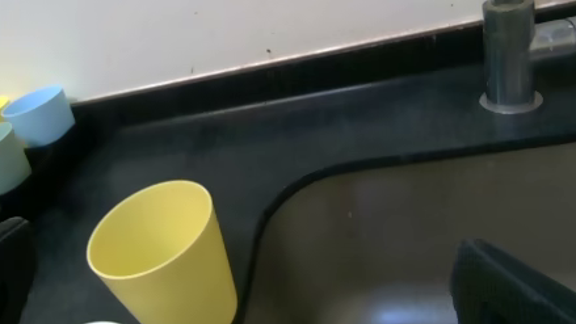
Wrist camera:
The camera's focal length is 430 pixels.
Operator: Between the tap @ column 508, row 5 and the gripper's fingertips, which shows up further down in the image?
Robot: the gripper's fingertips
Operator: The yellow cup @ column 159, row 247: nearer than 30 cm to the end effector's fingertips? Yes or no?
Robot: yes
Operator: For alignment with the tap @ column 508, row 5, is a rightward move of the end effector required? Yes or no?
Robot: yes
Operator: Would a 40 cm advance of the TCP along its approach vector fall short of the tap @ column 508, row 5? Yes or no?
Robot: no
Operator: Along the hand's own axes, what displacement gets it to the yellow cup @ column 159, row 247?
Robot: left by 5.8 cm / down by 14.3 cm / forward by 13.3 cm
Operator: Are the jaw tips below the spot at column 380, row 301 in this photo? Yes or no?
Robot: no
